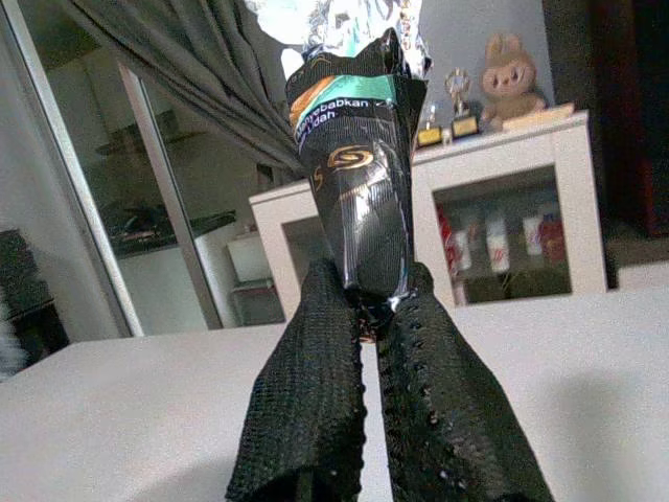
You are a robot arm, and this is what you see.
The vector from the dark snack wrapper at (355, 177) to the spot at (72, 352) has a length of 90.2cm.
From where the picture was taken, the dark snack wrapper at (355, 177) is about 10.6cm away.
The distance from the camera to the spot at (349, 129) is 11.7cm.
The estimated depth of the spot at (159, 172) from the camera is 147.5cm.
